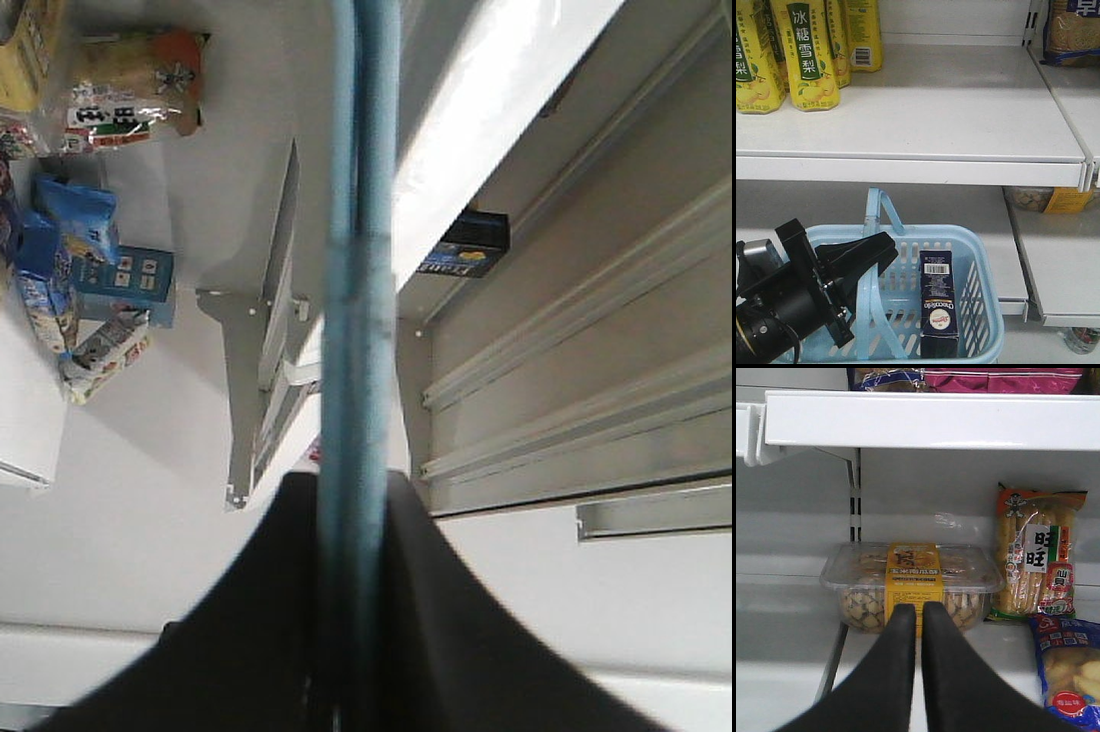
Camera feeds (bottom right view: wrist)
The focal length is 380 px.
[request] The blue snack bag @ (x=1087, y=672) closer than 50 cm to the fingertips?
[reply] yes
